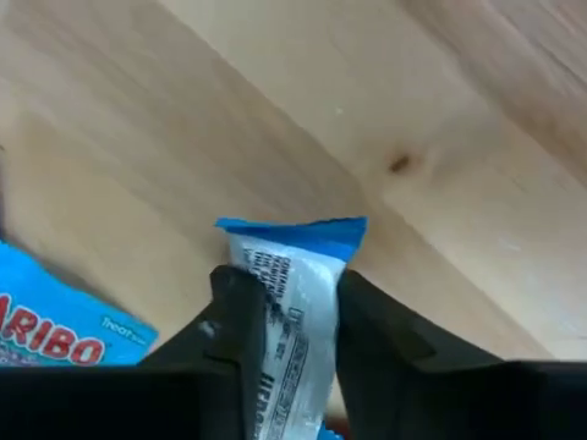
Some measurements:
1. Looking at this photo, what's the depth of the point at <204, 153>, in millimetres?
99 mm
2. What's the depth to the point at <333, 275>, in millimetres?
91 mm
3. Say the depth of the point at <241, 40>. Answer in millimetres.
87 mm
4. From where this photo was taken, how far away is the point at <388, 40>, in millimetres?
85 mm
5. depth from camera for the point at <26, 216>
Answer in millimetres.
112 mm
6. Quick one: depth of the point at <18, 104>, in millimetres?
98 mm
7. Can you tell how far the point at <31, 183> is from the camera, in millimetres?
107 mm
